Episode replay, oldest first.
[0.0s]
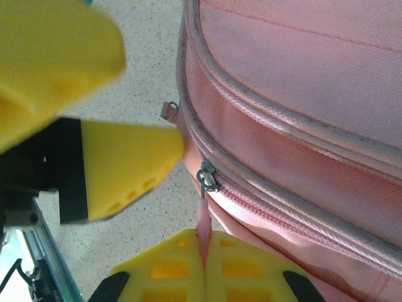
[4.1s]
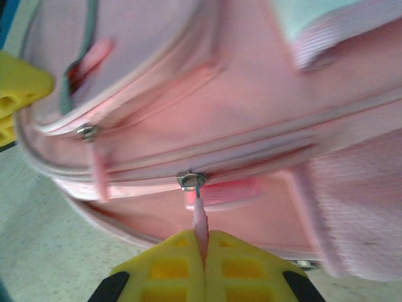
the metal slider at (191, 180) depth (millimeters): 114
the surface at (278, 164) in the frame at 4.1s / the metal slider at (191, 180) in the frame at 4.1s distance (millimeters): 39
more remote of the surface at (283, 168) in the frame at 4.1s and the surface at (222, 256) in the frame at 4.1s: surface at (283, 168) in the frame at 4.1s
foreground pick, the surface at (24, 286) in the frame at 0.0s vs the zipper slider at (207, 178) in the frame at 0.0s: zipper slider at (207, 178) in the frame at 0.0s
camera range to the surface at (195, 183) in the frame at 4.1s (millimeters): 113
